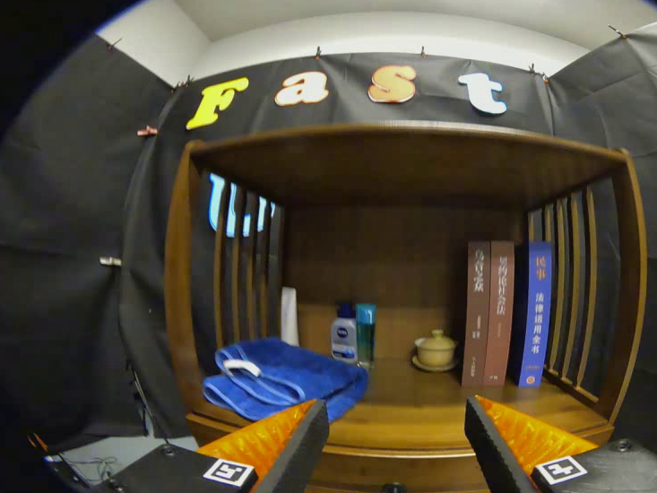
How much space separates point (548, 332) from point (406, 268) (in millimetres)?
320

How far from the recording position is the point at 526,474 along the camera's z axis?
0.045 metres

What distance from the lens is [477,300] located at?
1.286 feet

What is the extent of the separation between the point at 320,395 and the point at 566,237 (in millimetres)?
482

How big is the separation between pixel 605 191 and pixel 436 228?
69.9 centimetres

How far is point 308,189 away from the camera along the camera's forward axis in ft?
1.729

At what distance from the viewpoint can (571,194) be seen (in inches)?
13.62

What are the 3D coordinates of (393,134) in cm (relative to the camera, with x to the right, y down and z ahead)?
(6.3, -13.9, 29.0)

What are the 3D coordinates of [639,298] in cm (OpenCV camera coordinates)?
(32.5, 5.3, 17.4)

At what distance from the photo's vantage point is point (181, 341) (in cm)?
32.4

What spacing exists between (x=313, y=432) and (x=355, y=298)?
50.8 centimetres

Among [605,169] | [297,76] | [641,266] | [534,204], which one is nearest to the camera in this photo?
[641,266]

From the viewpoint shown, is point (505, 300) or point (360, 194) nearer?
point (505, 300)

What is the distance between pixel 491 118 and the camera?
95.7cm

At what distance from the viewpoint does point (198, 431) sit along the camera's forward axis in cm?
28.0

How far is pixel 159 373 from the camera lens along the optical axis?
1.047 m

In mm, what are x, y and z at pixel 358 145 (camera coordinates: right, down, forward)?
(30, -136, 325)

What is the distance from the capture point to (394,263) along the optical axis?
599 millimetres

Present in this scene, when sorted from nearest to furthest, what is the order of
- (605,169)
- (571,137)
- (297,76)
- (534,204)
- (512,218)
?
(605,169) → (534,204) → (512,218) → (571,137) → (297,76)

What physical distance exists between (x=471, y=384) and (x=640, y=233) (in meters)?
0.361

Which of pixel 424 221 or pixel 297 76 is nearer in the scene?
pixel 424 221

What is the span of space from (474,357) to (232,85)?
1615mm

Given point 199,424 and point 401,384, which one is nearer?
point 199,424
